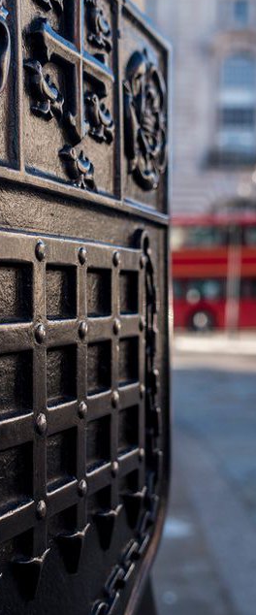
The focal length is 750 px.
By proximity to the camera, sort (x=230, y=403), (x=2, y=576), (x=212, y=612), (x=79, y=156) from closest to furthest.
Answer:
(x=2, y=576), (x=79, y=156), (x=212, y=612), (x=230, y=403)

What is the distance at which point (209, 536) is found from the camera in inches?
129

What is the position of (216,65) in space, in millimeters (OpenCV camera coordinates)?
(2400, -6571, 20882)

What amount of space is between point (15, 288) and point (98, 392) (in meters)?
0.19

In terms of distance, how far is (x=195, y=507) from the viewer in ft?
12.2

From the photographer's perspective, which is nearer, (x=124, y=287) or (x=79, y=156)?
(x=79, y=156)

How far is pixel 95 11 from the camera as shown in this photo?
773mm

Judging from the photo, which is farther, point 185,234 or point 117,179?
point 185,234

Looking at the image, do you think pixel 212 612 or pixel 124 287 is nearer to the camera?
pixel 124 287

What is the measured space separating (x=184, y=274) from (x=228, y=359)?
13.8ft

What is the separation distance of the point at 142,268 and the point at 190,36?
2117 cm

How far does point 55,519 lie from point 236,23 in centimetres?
2186

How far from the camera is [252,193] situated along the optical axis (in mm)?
20088

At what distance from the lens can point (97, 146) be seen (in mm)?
796

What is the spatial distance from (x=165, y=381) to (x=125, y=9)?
47 centimetres

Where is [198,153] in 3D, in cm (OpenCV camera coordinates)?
(189, -415, 2068)

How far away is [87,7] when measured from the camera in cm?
77

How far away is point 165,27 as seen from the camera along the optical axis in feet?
67.0

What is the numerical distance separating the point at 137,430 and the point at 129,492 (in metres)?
0.07

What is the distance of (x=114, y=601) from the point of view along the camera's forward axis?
2.65 feet

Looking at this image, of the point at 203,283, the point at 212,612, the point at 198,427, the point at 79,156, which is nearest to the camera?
the point at 79,156

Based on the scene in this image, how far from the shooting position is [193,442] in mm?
5187

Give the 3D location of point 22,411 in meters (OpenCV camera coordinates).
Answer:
(-0.09, 0.09, 0.63)
